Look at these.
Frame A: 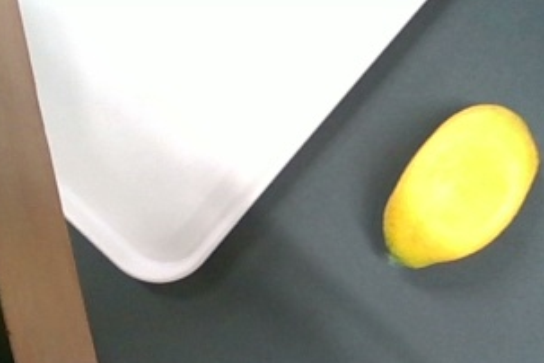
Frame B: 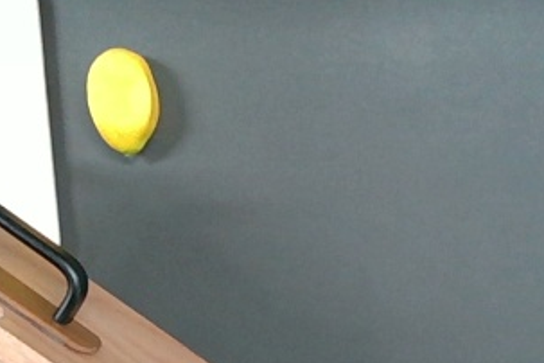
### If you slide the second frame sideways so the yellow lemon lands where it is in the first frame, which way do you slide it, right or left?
right

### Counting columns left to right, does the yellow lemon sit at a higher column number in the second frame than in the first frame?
no

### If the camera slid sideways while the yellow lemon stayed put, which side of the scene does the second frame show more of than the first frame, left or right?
right

